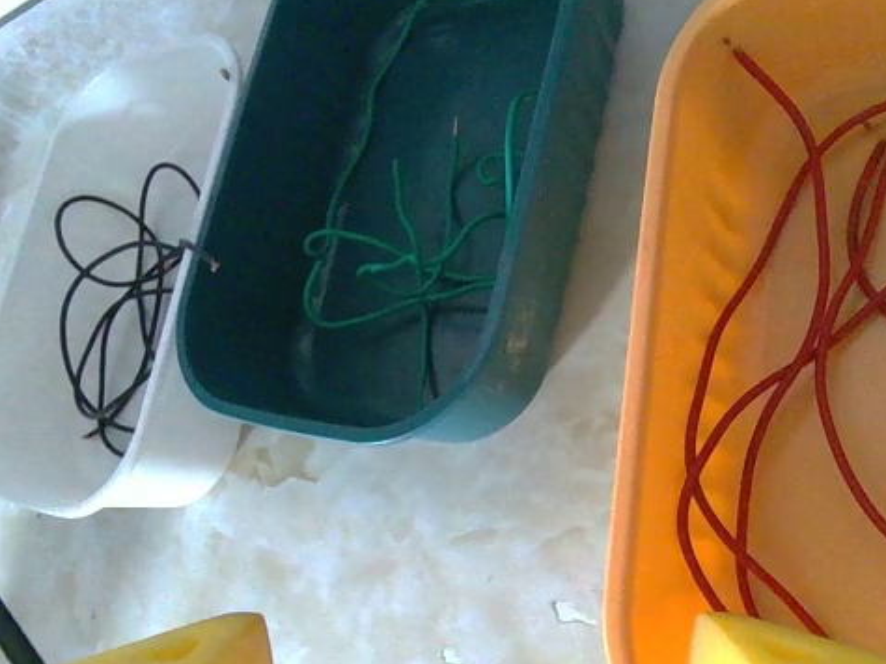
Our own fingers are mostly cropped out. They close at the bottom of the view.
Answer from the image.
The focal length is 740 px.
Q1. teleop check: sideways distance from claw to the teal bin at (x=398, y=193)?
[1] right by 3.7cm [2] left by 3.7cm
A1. 2

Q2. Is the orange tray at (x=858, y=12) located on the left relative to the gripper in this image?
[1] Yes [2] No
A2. 2

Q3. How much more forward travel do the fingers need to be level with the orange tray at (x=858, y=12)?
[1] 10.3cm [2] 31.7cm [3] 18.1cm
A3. 3

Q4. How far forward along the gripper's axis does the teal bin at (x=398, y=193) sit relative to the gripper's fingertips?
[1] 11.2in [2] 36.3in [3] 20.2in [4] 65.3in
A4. 1

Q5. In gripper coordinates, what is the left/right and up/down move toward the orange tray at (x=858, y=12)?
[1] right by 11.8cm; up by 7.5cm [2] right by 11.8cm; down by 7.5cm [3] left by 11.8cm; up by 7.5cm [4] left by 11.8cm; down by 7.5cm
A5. 1

